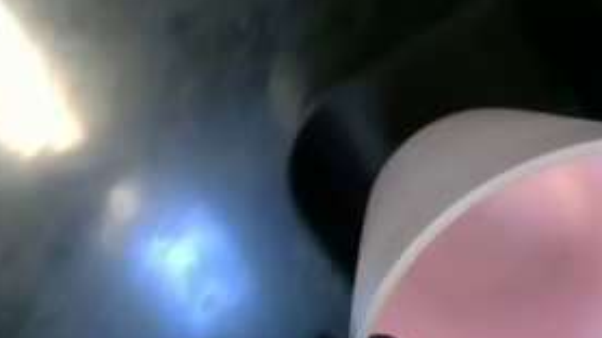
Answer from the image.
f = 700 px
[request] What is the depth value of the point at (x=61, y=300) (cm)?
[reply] approx. 21.2 cm
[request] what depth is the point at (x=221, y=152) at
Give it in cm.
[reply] approx. 20.4 cm
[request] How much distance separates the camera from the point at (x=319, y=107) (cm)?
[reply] approx. 20.2 cm
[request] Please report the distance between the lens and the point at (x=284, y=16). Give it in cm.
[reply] approx. 19.4 cm
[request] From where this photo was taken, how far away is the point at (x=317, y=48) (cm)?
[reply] approx. 19.7 cm
